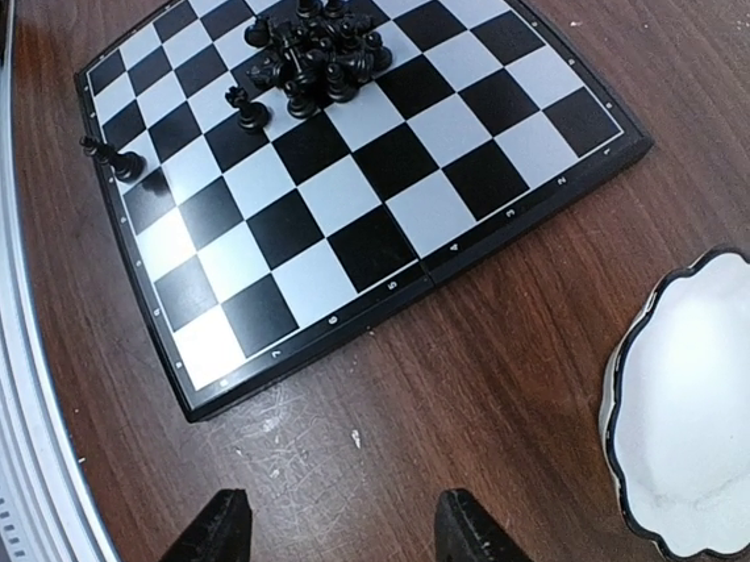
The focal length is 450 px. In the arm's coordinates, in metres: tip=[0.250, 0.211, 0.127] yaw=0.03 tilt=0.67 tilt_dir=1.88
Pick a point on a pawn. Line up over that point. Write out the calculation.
Pawn: pixel (342, 91)
Going straight down, the gripper lands at: (394, 440)
Offset right in the picture: about -0.015 m
Offset up in the picture: about 0.174 m
Picture right, in the arm's axes = (cos(yaw), sin(yaw)) = (cos(0.03), sin(0.03)) = (1.000, 0.030)
Picture up, in the arm's axes = (-sin(yaw), cos(yaw)) = (-0.030, 1.000)
Move = offset right * picture right + offset up * picture up = -0.015 * (1.000, 0.030) + 0.174 * (-0.030, 1.000) = (-0.020, 0.174) m
Goal = tip + move = (0.250, 0.211) + (-0.020, 0.174) = (0.230, 0.385) m
Distance to move = sqrt((-0.020)^2 + 0.174^2) = 0.175 m
Already lined up (within 0.02 m)? 0.175 >= 0.02, so no
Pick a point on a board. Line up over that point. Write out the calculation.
Board: pixel (274, 242)
Going straight down, the gripper lands at: (394, 440)
Offset right in the picture: about -0.054 m
Offset up in the picture: about 0.098 m
Picture right, in the arm's axes = (cos(yaw), sin(yaw)) = (cos(0.03), sin(0.03)) = (1.000, 0.030)
Picture up, in the arm's axes = (-sin(yaw), cos(yaw)) = (-0.030, 1.000)
Move = offset right * picture right + offset up * picture up = -0.054 * (1.000, 0.030) + 0.098 * (-0.030, 1.000) = (-0.057, 0.096) m
Goal = tip + move = (0.250, 0.211) + (-0.057, 0.096) = (0.193, 0.307) m
Distance to move = sqrt((-0.057)^2 + 0.096^2) = 0.112 m
Already lined up (within 0.02 m)? 0.112 >= 0.02, so no
